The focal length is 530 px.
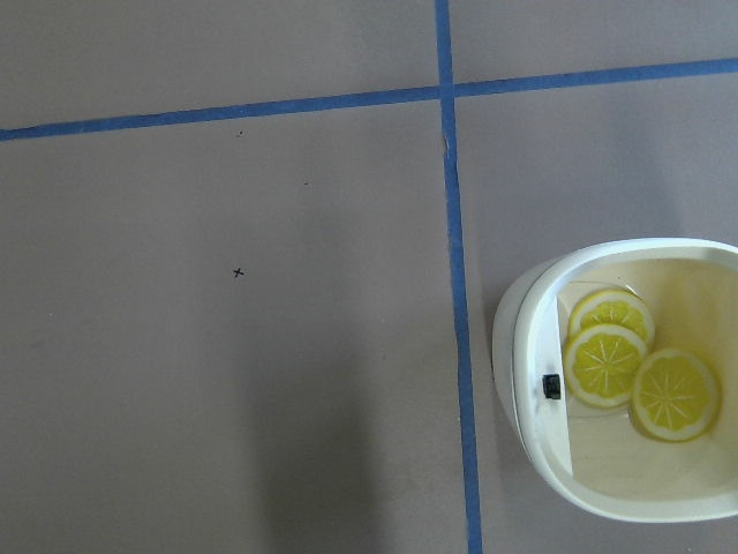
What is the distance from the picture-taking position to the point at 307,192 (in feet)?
1.333

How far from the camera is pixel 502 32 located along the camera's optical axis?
15.60 inches

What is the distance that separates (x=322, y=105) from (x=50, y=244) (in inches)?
9.58

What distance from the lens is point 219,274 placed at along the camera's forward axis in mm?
411

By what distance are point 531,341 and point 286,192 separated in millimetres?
228

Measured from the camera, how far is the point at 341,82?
0.406 metres

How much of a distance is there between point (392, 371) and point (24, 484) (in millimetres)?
308

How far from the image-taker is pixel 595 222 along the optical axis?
38.7 cm

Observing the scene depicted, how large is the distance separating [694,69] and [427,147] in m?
0.199

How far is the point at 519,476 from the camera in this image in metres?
0.388

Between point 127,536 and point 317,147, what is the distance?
13.21 inches

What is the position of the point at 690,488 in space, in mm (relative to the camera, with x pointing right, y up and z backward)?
(169, -113, -280)

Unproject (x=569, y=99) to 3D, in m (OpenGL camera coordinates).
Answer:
(0.145, 0.129, -0.391)

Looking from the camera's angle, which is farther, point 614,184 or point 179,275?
point 179,275

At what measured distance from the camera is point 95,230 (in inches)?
16.58

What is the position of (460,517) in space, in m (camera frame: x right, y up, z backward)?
(0.066, -0.178, -0.391)

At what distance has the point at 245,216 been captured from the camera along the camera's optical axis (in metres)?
0.410

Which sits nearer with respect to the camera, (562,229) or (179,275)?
(562,229)

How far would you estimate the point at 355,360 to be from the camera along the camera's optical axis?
0.401 meters

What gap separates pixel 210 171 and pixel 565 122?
0.885ft

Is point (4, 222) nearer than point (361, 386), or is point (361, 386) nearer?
point (361, 386)
